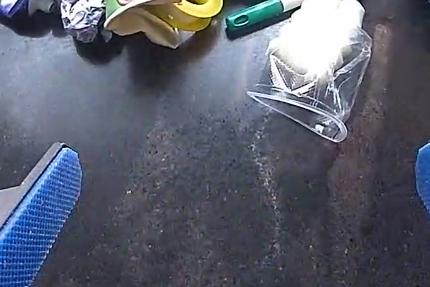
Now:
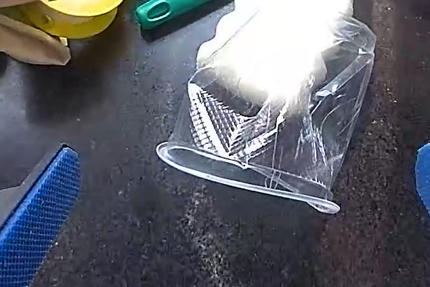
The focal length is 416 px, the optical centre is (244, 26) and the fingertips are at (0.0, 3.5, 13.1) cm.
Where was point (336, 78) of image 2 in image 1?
[348, 64]
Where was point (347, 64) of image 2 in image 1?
[355, 56]
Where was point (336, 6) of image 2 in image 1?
[351, 25]
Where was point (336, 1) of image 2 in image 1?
[352, 23]
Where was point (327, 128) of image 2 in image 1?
[341, 90]
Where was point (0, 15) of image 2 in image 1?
[144, 10]
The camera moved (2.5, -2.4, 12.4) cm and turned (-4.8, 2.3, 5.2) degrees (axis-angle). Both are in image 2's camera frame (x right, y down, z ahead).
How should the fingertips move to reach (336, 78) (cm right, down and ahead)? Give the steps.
Same point in image 1: (348, 64)
Lens distortion: small
Corrected for the turn = (348, 64) rotated by (4.8, -2.3, -5.2) degrees = (332, 20)
Disparity in y = 20 - 78 = -58 px
Pixels from centre = 20 - 26 = -6 px
Depth = (focal length · move down - pixels from centre · move ahead) / disparity = (416 · (-2.4) - (-6) · 12.4) / (-58) = (-998.4 - (-74.4)) / (-58) = -924 / (-58) = 15.9 cm
Right of the camera = (x - centre x) · depth / focal length = (336 - 244) · 15.9 / 416 = 3.5 cm
Down from the camera = (y - centre y) · depth / focal length = (78 - 26) · 15.9 / 416 = 2.0 cm
From the fingertips = (right, down, depth) - fingertips = (3.5, 2.0, 15.9) - (0.0, 3.5, 13.1) = (3.5, -1.5, 2.8) cm
Between the fingers? no
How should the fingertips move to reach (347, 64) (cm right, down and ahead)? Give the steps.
Same point in image 1: (355, 56)
Lens distortion: small
Corrected for the turn = (355, 56) rotated by (4.8, -2.3, -5.2) degrees = (338, 12)
Disparity in y = 12 - 64 = -52 px
Pixels from centre = 12 - 26 = -14 px
Depth = (focal length · move down - pixels from centre · move ahead) / disparity = (416 · (-2.4) - (-14) · 12.4) / (-52) = (-998.4 - (-173.6)) / (-52) = -824.8 / (-52) = 15.9 cm
Right of the camera = (x - centre x) · depth / focal length = (347 - 244) · 15.9 / 416 = 3.9 cm
Down from the camera = (y - centre y) · depth / focal length = (64 - 26) · 15.9 / 416 = 1.5 cm
From the fingertips = (right, down, depth) - fingertips = (3.9, 1.5, 15.9) - (0.0, 3.5, 13.1) = (3.9, -2.0, 2.8) cm
Between the fingers? no
